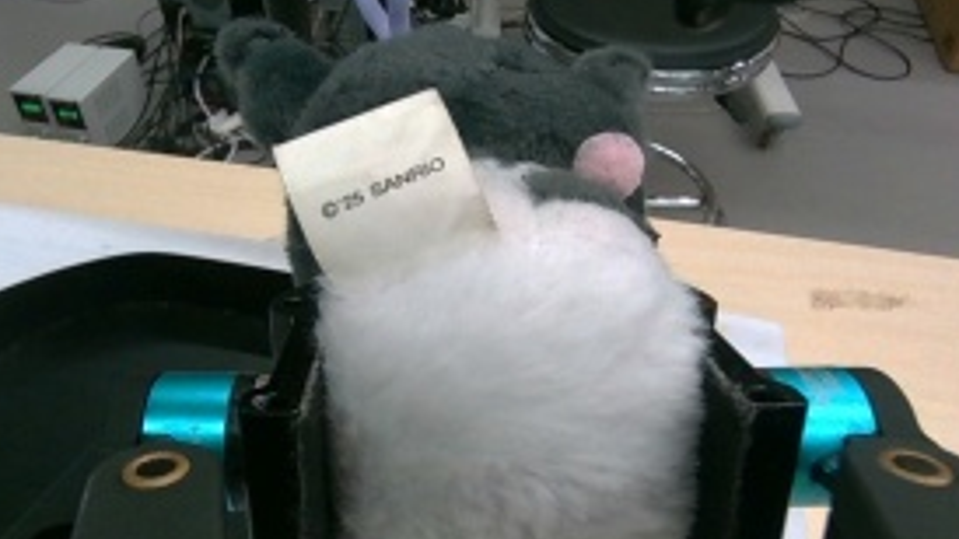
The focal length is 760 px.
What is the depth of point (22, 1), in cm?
218.5
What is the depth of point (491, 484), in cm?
8.2
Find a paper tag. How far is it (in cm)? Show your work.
Pixel: (376, 173)
Edges: (298, 221), (465, 159)
Size in pixels = sqrt((465 - 298)**2 + (221 - 159)**2) = 178 px
Real size ~ 2.1 cm
Distance from the camera = focal length * real size / size in pixels = 760 * 2.1 / 178 = 9.0 cm
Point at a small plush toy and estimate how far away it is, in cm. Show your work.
Pixel: (512, 351)
Edges: (322, 359), (687, 290)
Size in pixels = sqrt((687 - 322)**2 + (359 - 290)**2) = 371 px
Real size ~ 4.4 cm
Distance from the camera = focal length * real size / size in pixels = 760 * 4.4 / 371 = 9.0 cm
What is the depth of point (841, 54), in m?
1.814
